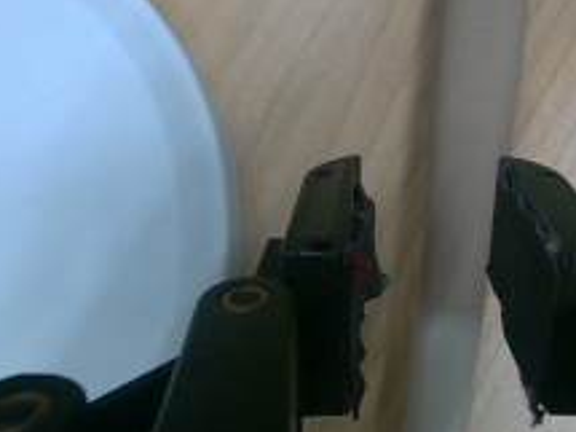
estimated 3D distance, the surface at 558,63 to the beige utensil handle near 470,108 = 3.7 centimetres
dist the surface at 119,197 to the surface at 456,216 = 8.6 centimetres
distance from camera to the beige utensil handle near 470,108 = 13.8 centimetres
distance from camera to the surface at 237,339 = 6.7 centimetres
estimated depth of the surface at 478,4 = 14.2 centimetres
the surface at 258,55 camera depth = 16.8 centimetres
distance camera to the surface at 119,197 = 15.8 centimetres
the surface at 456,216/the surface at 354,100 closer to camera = The surface at 456,216
